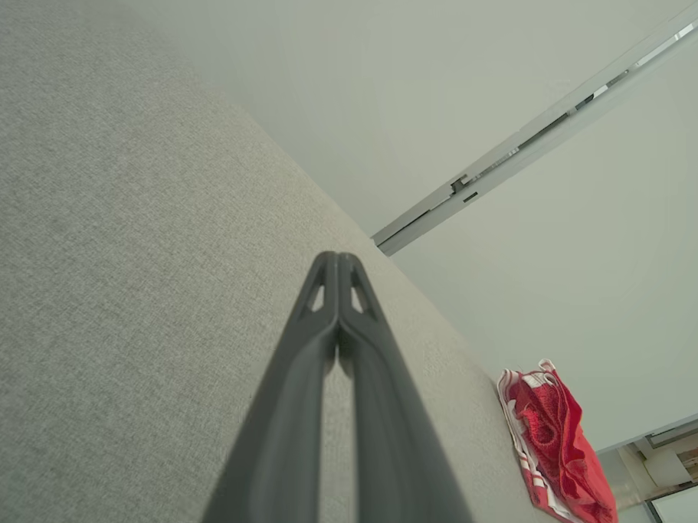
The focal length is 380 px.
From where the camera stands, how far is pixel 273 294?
0.922 feet

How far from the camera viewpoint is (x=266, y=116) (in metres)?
0.781

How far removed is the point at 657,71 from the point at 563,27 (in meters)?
0.191

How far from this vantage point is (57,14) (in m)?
0.276

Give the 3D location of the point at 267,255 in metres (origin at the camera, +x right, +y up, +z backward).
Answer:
(-0.066, 0.005, -0.301)

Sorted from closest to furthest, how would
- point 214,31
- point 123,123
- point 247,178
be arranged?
1. point 123,123
2. point 247,178
3. point 214,31

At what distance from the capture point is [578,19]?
655mm

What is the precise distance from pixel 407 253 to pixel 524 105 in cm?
40.6

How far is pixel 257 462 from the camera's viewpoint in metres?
0.054

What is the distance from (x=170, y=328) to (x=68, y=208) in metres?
0.085

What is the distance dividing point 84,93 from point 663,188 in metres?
1.020

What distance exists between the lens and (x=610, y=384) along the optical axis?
1120mm

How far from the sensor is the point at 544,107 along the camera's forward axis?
755 millimetres

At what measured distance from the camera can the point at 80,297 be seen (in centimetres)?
17.4

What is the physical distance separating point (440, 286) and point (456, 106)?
1.455ft

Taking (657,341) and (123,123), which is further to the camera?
(657,341)

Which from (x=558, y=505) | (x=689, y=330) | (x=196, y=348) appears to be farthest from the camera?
(x=689, y=330)

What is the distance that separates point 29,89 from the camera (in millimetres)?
210

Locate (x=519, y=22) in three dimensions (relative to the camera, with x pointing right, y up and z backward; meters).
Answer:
(0.312, 0.439, -0.676)

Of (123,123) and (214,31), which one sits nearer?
(123,123)

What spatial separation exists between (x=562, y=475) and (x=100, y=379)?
20.08 inches

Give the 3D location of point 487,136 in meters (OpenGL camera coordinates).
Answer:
(0.291, 0.263, -0.791)

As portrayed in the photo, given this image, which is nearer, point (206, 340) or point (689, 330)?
point (206, 340)
